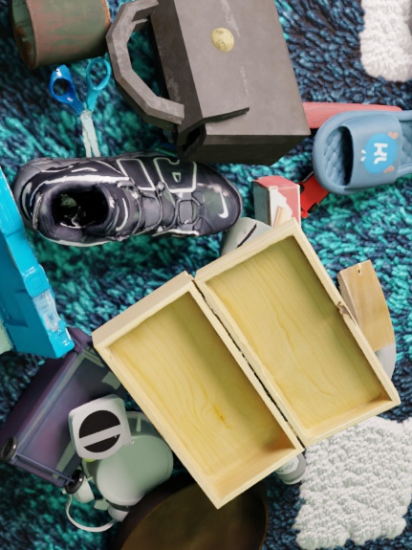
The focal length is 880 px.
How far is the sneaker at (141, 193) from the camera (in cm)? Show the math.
Opposite edges: (16, 205), (238, 191)
Actual span across the view ≈ 23.1 cm
Apparent span = √((238 − 16)² + (205 − 191)²) = 222 px
Depth = focal length × actual span ÷ apparent span = 880 × 23.1 ÷ 222 = 91.6 cm
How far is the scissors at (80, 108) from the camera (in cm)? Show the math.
Opposite edges: (100, 58), (87, 157)
Actual span across the view ≈ 10.6 cm
Apparent span = √((100 − 87)² + (157 − 58)²) = 100 px
Depth = focal length × actual span ÷ apparent span = 880 × 10.6 ÷ 100 = 93.3 cm
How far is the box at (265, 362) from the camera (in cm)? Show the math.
Opposite edges: (140, 409), (340, 292)
Actual span across the view ≈ 25.3 cm
Apparent span = √((340 − 140)² + (409 − 292)²) = 232 px
Depth = focal length × actual span ÷ apparent span = 880 × 25.3 ÷ 232 = 96.0 cm
